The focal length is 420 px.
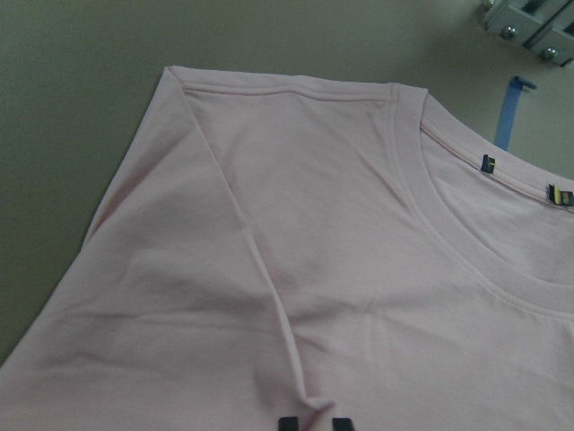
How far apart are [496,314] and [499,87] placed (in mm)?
155

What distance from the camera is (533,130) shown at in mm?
276

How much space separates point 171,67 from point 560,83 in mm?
268

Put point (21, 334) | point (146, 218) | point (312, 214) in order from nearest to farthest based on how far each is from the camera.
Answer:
point (21, 334) < point (146, 218) < point (312, 214)

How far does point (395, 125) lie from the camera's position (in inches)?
9.88

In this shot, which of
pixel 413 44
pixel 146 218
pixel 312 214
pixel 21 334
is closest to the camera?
pixel 21 334

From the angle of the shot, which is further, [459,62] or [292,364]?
[459,62]

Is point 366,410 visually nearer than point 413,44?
Yes

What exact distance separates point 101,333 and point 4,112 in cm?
11.8

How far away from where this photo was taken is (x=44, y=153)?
199mm

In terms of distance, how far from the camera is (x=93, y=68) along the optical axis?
220mm

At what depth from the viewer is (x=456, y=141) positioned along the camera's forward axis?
25.7cm

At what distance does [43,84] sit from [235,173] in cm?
10.6

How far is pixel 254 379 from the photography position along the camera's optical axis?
184 mm

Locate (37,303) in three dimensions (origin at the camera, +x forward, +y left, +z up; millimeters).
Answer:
(177, 106, -36)

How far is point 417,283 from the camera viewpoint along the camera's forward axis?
21.9 centimetres

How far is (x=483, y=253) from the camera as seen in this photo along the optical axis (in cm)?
23.4

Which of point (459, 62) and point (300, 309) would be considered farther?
point (459, 62)

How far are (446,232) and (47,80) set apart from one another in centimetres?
22.6

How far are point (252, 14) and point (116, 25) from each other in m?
0.080

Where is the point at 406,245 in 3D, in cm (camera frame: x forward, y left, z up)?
(22.5, -6.4, -1.5)

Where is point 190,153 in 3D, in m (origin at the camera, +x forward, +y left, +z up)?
(0.215, 0.050, 0.033)

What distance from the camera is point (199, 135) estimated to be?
0.722 ft
